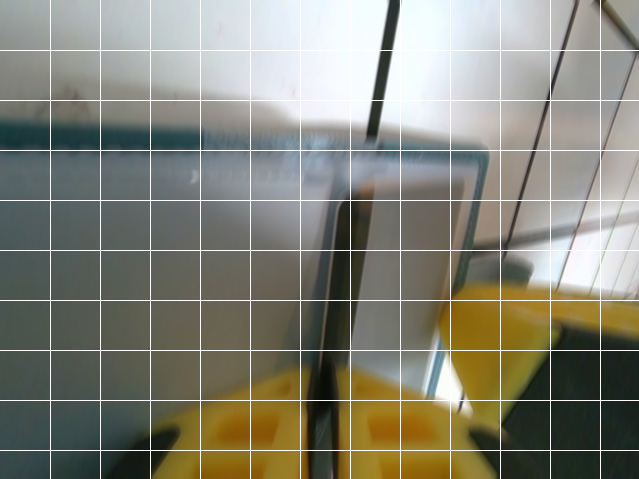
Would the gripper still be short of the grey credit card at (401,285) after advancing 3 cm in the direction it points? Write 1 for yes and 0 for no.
0
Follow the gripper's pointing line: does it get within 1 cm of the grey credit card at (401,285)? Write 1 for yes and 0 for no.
0
